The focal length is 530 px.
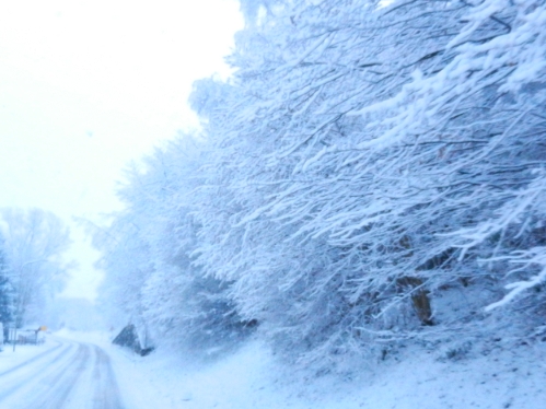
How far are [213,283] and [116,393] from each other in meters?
4.93

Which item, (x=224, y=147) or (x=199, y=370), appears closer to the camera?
(x=224, y=147)

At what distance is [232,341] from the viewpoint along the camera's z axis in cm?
1934

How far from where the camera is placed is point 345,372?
34.9 ft

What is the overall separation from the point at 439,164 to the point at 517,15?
1892mm

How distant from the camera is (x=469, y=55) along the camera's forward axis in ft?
14.3

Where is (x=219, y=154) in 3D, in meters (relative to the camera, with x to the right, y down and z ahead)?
(-1.01, -0.93, 9.91)

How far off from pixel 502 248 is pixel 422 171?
150 cm

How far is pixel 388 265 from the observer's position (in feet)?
26.5

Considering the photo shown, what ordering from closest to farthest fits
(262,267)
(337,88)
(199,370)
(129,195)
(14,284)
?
(337,88) < (262,267) < (199,370) < (129,195) < (14,284)

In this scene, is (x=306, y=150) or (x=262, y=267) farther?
(x=262, y=267)

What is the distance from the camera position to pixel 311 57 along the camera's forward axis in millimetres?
6146

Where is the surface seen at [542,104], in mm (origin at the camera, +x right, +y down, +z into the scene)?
(2619, -983, 5463)

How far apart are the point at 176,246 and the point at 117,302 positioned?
673 inches

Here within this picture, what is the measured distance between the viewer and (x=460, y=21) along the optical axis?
5.73m

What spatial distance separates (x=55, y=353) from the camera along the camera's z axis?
37.8 m

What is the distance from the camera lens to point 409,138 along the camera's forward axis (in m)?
5.82

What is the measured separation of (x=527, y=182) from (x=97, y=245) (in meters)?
28.1

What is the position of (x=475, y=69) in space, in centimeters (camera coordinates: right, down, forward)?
(170, -114, 467)

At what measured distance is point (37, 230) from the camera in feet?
163

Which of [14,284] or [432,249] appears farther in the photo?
[14,284]

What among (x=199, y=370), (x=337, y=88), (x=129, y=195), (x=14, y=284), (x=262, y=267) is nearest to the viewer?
(x=337, y=88)

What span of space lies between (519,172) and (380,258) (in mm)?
2870
